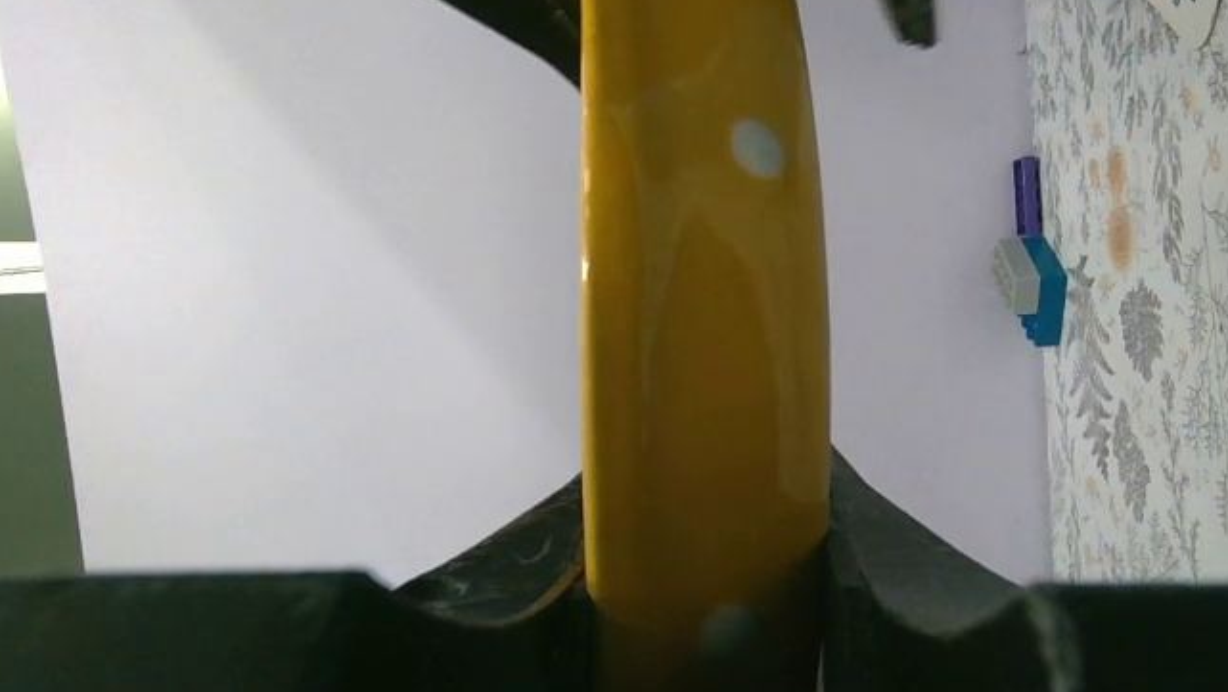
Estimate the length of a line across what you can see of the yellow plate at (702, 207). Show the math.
Real span ~ 2.5 cm
Edge pixels: (583, 311), (826, 311)
Apparent span = 826 - 583 = 243 px
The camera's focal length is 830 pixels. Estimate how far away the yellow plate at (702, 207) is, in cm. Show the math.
Distance from the camera = focal length * real span / apparent span = 830 * 2.5 / 243 = 8.5 cm
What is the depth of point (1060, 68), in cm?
58.6
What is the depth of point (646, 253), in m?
0.08
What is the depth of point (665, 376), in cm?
7.9
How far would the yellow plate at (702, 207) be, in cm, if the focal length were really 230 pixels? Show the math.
Distance from the camera = focal length * real span / apparent span = 230 * 2.5 / 243 = 2.4 cm
